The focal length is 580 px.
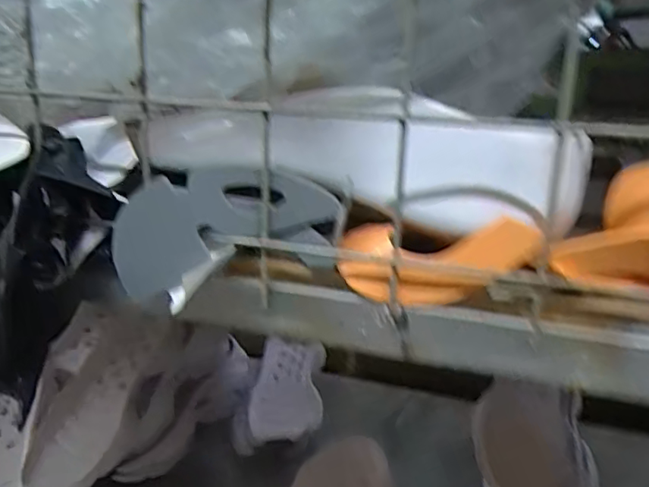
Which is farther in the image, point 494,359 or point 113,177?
point 113,177

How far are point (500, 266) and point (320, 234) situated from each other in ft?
0.293

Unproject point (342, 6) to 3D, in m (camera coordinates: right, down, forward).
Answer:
(0.008, -0.111, 0.273)

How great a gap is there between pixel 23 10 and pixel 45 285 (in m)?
0.159

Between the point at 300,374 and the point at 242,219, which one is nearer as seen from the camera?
the point at 242,219

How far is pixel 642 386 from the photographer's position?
0.834ft

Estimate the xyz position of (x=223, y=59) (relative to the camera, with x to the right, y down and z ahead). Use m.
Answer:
(-0.051, -0.093, 0.296)

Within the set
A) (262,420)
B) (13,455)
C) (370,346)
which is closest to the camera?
(370,346)

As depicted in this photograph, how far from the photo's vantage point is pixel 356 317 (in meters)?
0.289

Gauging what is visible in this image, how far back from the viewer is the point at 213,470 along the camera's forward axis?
28.76 inches

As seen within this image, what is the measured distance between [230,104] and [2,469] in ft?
1.976

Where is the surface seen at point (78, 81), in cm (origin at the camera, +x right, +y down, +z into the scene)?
(-14.5, -9.5, 34.8)

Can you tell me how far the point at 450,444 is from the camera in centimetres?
79.1

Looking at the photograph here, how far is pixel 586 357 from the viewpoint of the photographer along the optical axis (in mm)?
261

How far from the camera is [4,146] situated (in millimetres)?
351

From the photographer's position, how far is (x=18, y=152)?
342mm

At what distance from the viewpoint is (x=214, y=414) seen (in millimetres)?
849

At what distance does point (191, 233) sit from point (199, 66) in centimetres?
8.9

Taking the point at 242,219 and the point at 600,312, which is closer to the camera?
the point at 600,312

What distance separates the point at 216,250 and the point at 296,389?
1.970 ft

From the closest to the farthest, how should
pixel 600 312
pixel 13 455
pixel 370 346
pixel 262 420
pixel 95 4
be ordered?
pixel 600 312 < pixel 370 346 < pixel 95 4 < pixel 13 455 < pixel 262 420

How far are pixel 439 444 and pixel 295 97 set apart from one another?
624 mm

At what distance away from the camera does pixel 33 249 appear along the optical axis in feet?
1.050
